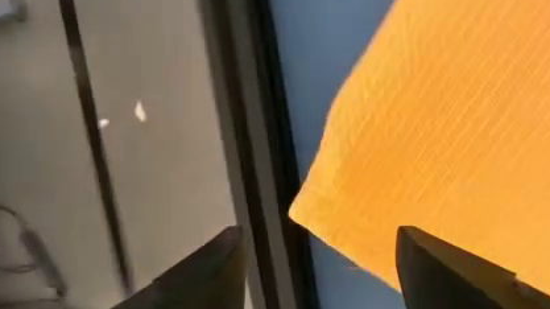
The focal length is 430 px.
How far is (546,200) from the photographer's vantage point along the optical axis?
119mm

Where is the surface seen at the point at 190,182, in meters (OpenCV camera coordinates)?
(-0.251, 0.086, 1.286)

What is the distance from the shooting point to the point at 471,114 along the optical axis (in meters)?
0.126

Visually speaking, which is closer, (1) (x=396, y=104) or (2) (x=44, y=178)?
(1) (x=396, y=104)

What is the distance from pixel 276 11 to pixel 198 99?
3.596ft

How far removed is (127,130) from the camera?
1375mm

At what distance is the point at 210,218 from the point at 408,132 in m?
1.177

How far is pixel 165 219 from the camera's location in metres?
1.359

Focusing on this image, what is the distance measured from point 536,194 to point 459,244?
0.027m

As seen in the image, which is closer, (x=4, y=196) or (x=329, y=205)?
(x=329, y=205)

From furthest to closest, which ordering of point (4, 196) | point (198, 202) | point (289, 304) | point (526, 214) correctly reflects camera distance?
point (4, 196) → point (198, 202) → point (289, 304) → point (526, 214)

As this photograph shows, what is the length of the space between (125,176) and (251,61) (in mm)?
1350

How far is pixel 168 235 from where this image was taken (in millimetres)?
1366

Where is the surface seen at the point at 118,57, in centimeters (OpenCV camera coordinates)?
(-48.4, -29.9, 135.0)

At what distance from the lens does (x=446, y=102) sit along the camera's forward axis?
0.128m

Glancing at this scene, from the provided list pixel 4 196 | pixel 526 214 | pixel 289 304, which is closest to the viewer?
pixel 526 214

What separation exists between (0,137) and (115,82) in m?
0.685

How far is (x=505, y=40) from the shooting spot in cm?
11.8

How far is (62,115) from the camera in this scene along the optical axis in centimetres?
151.2

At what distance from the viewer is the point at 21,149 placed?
165.6cm

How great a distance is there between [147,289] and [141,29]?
4.362 ft

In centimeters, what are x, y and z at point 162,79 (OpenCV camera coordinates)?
(-32.8, -21.8, 127.5)

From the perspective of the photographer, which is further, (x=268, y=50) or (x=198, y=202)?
(x=198, y=202)
